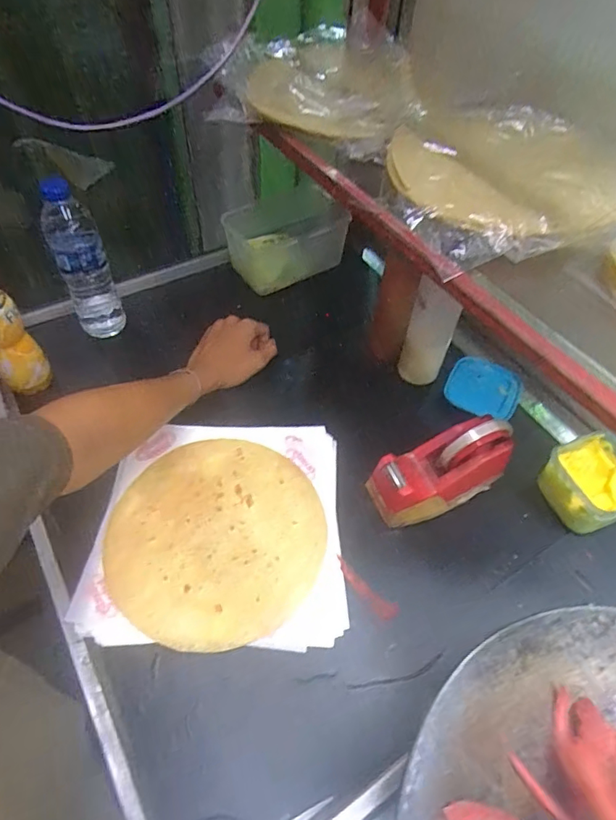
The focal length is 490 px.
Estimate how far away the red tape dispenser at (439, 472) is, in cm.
56.7
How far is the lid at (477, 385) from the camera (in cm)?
71.9
